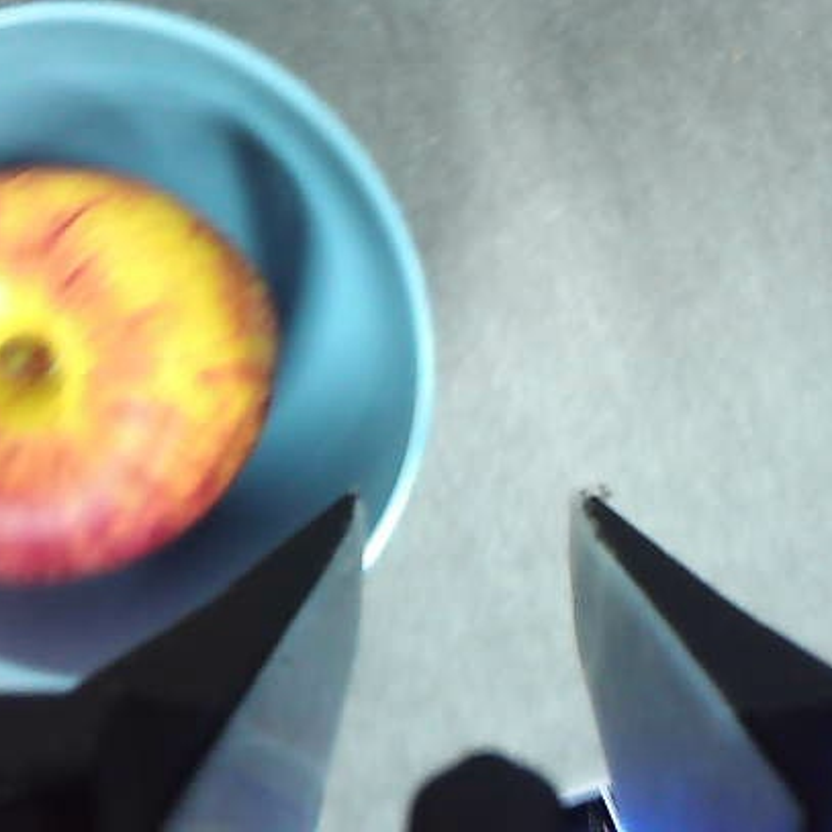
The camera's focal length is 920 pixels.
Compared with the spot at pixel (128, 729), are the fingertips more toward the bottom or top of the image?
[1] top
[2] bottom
[1]
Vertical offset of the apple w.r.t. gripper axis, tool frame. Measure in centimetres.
1.4 cm up
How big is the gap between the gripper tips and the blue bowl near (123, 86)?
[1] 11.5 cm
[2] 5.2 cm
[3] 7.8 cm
[1]
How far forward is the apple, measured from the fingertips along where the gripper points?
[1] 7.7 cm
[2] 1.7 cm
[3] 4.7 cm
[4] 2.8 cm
[4]
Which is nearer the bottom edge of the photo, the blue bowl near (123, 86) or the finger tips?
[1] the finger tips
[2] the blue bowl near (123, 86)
[1]
